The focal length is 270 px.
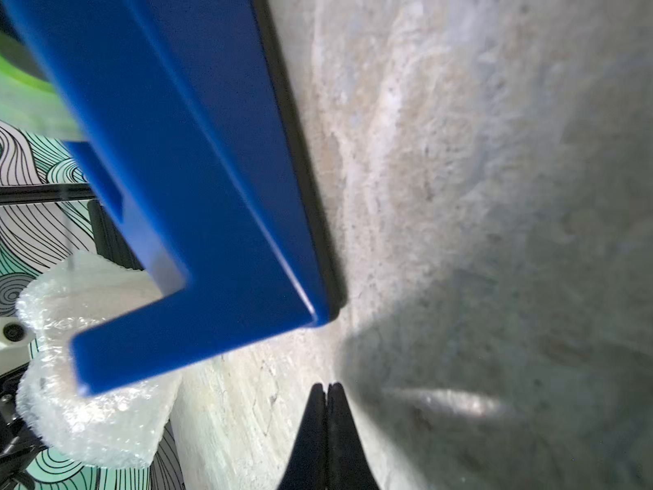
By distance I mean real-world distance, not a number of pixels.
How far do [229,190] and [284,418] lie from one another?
0.400ft

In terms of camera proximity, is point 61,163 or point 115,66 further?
point 61,163

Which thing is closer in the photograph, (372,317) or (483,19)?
(483,19)

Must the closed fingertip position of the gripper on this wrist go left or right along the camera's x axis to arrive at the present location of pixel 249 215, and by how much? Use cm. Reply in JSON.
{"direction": "left", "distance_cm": 2.1}

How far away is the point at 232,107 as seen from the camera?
0.078 metres

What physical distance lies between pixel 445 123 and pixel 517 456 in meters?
0.071

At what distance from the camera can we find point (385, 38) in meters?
0.067

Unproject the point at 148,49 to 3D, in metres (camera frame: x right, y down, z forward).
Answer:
(-0.045, -0.046, 0.069)

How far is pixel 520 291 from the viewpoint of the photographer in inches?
2.24

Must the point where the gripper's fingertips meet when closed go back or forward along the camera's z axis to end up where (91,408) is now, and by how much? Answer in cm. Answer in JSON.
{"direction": "forward", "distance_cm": 10.5}

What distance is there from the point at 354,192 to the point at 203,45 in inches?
2.27

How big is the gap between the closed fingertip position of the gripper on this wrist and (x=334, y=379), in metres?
0.013

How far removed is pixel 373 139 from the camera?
0.246 ft

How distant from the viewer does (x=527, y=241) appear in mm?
54

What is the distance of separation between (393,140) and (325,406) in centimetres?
7.3

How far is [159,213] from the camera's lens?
6.8cm

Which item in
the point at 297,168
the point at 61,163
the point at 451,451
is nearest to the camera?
the point at 451,451

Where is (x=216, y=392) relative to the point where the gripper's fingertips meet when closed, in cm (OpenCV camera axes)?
(-9.9, 7.5, 15.4)

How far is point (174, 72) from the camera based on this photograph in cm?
7.1

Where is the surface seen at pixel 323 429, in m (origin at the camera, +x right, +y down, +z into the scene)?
(-0.001, 0.046, 0.074)

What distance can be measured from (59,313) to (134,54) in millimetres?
267

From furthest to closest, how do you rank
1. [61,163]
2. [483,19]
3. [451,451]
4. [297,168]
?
[61,163], [297,168], [451,451], [483,19]

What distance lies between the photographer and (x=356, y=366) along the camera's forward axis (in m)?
0.098

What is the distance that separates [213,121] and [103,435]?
9.31 inches

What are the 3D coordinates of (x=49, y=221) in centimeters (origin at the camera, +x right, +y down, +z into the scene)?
(-68.9, -5.5, 67.2)

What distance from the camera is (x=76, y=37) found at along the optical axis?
2.46 inches
